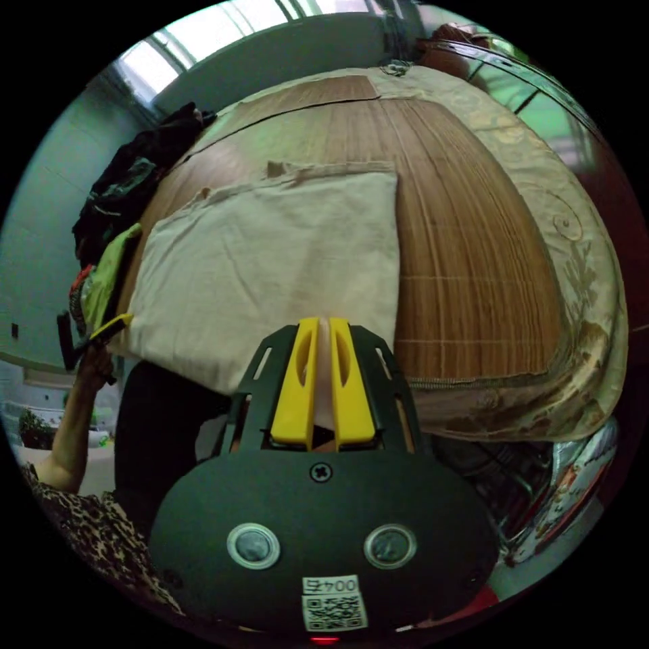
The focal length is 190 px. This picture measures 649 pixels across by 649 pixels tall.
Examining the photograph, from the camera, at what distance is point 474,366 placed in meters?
0.15

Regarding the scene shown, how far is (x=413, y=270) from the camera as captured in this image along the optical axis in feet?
0.63

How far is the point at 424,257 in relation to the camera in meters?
0.19

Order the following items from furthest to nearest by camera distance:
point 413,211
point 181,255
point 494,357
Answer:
point 181,255
point 413,211
point 494,357

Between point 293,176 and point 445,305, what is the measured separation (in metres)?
0.30

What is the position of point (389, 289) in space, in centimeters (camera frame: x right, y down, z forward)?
(6.3, -4.1, 17.9)

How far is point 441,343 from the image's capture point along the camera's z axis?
17.1 cm

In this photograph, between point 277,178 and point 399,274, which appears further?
point 277,178

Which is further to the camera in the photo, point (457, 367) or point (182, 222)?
point (182, 222)

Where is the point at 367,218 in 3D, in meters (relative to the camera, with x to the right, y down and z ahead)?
(0.050, -0.135, 0.204)

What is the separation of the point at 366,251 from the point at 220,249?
23.1cm

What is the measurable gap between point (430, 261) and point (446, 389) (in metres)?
0.14

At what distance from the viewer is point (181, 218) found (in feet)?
1.11

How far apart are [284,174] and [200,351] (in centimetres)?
32.6

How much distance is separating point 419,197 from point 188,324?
0.40 metres

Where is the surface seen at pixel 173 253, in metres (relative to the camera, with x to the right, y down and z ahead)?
(-0.330, -0.165, 0.309)

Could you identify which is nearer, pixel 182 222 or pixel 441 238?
pixel 441 238

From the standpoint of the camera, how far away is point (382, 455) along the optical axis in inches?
1.89

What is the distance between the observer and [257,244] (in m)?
0.24

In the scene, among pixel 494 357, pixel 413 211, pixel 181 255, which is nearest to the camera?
pixel 494 357

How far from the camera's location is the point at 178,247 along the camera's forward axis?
0.31 m

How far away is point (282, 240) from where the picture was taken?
0.23 meters
